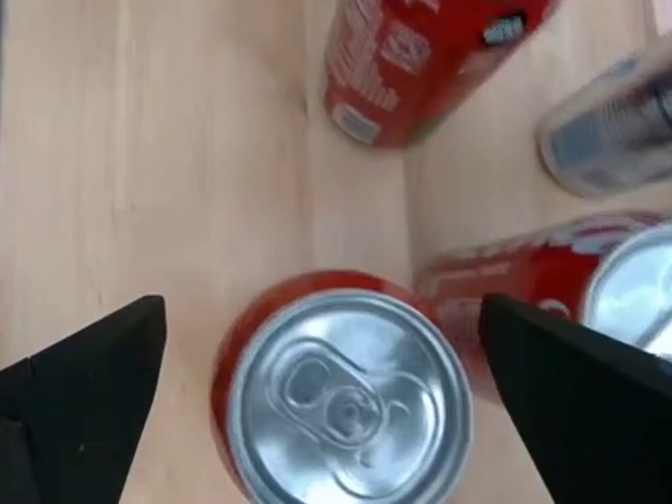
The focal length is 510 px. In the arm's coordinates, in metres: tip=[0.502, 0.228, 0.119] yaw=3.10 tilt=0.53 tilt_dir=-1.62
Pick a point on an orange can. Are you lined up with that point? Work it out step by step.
Orange can: at (340, 387)
Going straight down, the gripper lands at: (327, 311)
Error right in the picture ≈ 0.003 m
Error up in the picture ≈ -0.017 m
Picture right, in the arm's axes = (cos(yaw), sin(yaw)) = (cos(3.10), sin(3.10)) = (-0.999, 0.042)
Picture up, in the arm's axes = (-sin(yaw), cos(yaw)) = (-0.042, -0.999)
Move = error right × picture right + error up × picture up = 0.003 × (-0.999, 0.042) + (-0.017) × (-0.042, -0.999) = (-0.002, 0.017) m
Target = tip + move = (0.502, 0.228) + (-0.002, 0.017) = (0.500, 0.245) m
Distance to move = √((-0.002)² + 0.017²) = 0.017 m
Lined up (within 0.02 m)? 0.017 < 0.02, so yes
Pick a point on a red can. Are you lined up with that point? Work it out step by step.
Red can: at (653, 301)
Going straight down, the gripper lands at: (327, 311)
Error right in the picture ≈ 0.076 m
Error up in the picture ≈ 0.002 m
Picture right, in the arm's axes = (cos(yaw), sin(yaw)) = (cos(3.10), sin(3.10)) = (-0.999, 0.042)
Picture up, in the arm's axes = (-sin(yaw), cos(yaw)) = (-0.042, -0.999)
Move = error right × picture right + error up × picture up = 0.076 × (-0.999, 0.042) + 0.002 × (-0.042, -0.999) = (-0.076, 0.001) m
Target = tip + move = (0.502, 0.228) + (-0.076, 0.001) = (0.426, 0.229) m
Distance to move = √((-0.076)² + 0.001²) = 0.076 m
Lined up (within 0.02 m)? 0.076 ≥ 0.02, so no
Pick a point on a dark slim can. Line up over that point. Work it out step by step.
Dark slim can: at (669, 97)
Going straight down, the gripper lands at: (327, 311)
Error right in the picture ≈ 0.123 m
Error up in the picture ≈ 0.072 m
Picture right, in the arm's axes = (cos(yaw), sin(yaw)) = (cos(3.10), sin(3.10)) = (-0.999, 0.042)
Picture up, in the arm's axes = (-sin(yaw), cos(yaw)) = (-0.042, -0.999)
Move = error right × picture right + error up × picture up = 0.123 × (-0.999, 0.042) + 0.072 × (-0.042, -0.999) = (-0.126, -0.067) m
Target = tip + move = (0.502, 0.228) + (-0.126, -0.067) = (0.376, 0.161) m
Distance to move = √((-0.126)² + (-0.067)²) = 0.143 m
Already lined up (within 0.02 m)? 0.143 ≥ 0.02, so no
